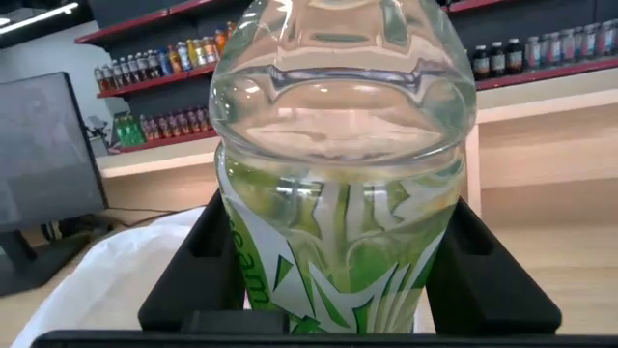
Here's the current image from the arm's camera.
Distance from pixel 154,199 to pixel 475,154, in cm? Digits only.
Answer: 70.6
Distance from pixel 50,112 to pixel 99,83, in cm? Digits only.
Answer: 178.5
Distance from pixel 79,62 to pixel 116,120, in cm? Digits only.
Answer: 77.3
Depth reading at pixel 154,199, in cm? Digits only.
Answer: 77.1
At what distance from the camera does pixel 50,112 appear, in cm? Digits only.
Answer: 60.7
